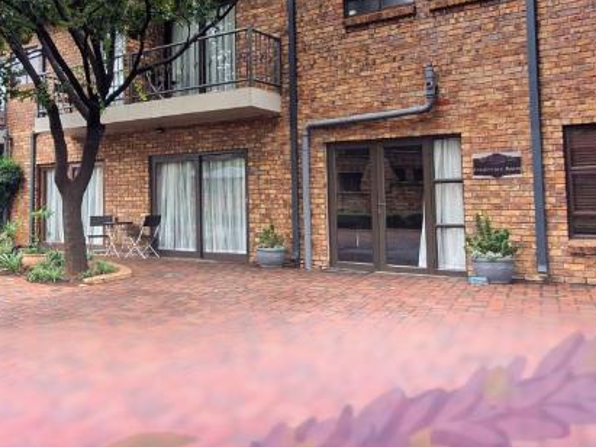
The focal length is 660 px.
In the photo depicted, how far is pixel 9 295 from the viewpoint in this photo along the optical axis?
7.75 meters

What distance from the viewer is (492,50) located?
9.53m

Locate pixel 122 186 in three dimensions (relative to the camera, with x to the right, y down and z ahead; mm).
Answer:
(-3598, -748, 13003)

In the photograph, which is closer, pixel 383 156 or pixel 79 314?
pixel 79 314

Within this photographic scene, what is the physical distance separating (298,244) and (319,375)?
6319 millimetres

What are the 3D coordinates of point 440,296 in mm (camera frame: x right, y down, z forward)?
(1569, 830, 8166)

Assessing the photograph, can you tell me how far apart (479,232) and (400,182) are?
55.3 inches

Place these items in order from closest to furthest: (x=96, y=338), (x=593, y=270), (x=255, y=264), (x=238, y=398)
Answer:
1. (x=238, y=398)
2. (x=96, y=338)
3. (x=593, y=270)
4. (x=255, y=264)

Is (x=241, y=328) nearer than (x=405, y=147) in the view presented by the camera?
Yes

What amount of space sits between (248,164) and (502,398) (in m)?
10.5

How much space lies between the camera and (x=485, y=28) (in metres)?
9.58

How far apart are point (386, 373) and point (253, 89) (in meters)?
6.71

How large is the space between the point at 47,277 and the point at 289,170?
14.2 ft

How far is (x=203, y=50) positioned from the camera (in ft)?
38.5

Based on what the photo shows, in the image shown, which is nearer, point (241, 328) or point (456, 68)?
point (241, 328)

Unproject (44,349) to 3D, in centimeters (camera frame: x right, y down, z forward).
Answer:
(-205, 102, 511)

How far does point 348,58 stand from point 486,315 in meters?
5.08

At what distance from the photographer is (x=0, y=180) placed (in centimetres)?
1385

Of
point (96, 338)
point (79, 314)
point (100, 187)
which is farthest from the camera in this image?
point (100, 187)

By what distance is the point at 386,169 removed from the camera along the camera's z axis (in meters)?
10.4

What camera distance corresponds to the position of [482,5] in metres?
9.61

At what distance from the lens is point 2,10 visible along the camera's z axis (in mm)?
7380

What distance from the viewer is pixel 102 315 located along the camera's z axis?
6568 mm
